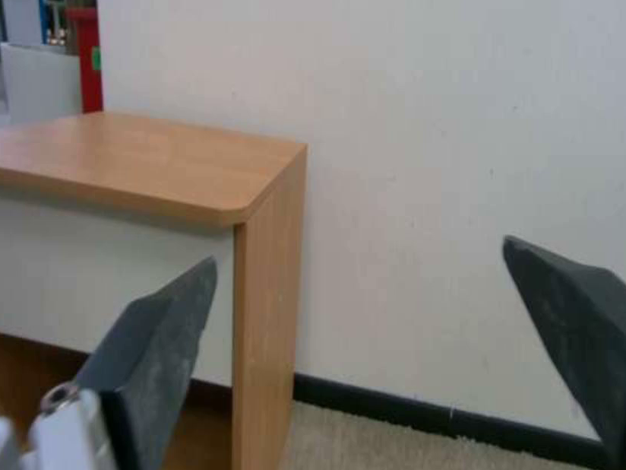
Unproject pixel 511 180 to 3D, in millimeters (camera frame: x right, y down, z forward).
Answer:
(381, -78, 684)

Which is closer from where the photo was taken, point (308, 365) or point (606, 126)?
point (606, 126)

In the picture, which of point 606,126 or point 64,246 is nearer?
point 64,246

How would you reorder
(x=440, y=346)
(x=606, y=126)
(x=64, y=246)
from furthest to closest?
(x=440, y=346) > (x=606, y=126) > (x=64, y=246)

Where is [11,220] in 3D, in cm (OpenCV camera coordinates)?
(-33.9, -1.3, 43.5)

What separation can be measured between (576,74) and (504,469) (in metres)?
0.61

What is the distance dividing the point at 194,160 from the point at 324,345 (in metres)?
0.46

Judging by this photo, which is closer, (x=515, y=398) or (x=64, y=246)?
(x=64, y=246)

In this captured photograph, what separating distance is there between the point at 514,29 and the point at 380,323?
0.50m

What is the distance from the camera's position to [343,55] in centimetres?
67.4

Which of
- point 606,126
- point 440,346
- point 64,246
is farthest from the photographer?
point 440,346

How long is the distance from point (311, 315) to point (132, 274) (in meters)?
0.46

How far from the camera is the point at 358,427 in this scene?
829 millimetres

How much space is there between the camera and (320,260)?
2.581ft

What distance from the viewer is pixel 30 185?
0.40 m

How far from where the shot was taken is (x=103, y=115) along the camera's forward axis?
0.71 meters

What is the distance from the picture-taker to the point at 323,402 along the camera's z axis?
87.0cm

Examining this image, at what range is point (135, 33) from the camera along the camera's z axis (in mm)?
724

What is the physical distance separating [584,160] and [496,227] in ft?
0.58

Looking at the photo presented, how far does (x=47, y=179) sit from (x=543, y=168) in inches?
30.02

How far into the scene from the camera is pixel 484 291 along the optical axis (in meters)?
0.75

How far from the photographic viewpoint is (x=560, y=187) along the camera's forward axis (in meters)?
0.67

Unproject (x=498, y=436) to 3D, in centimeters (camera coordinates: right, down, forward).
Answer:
(42.9, 34.7, 83.2)
